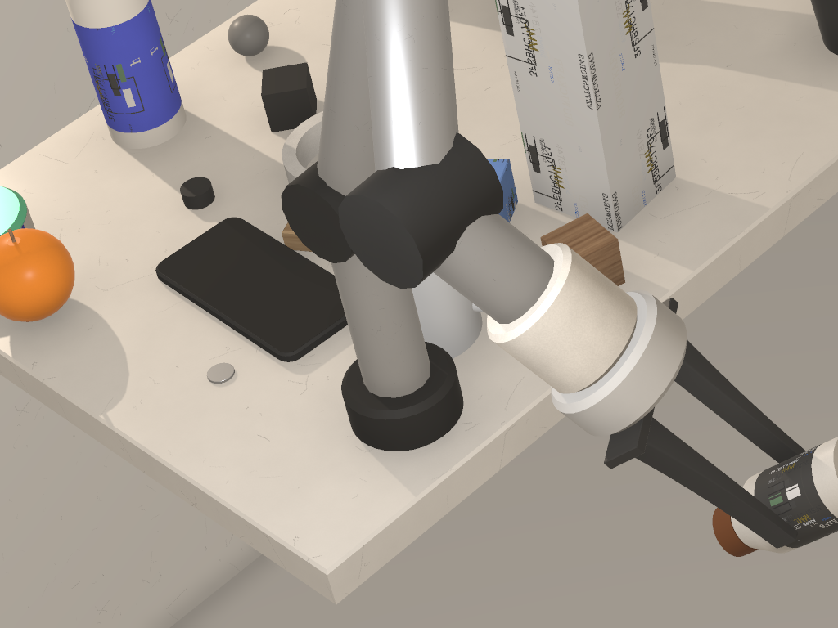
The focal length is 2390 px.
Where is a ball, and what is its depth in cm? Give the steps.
Pixel: (248, 35)
Edges: (227, 35), (268, 35)
Apparent size = 268 - 227 = 41 px
True size ≈ 3.1 cm
Depth = focal length · true size / apparent size = 2390 · 3.1 / 41 = 180.7 cm
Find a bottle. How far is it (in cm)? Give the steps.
Pixel: (790, 498)
Edges: (768, 468), (802, 545)
Apparent size = √((802 - 768)² + (545 - 468)²) = 84 px
True size ≈ 4.4 cm
Depth = focal length · true size / apparent size = 2390 · 4.4 / 84 = 125.2 cm
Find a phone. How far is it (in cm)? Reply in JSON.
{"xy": [258, 288], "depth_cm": 161.5}
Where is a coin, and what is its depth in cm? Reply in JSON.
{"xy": [220, 373], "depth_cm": 156.4}
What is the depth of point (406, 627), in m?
2.581
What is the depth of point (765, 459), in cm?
267.2
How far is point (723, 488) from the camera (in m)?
1.220
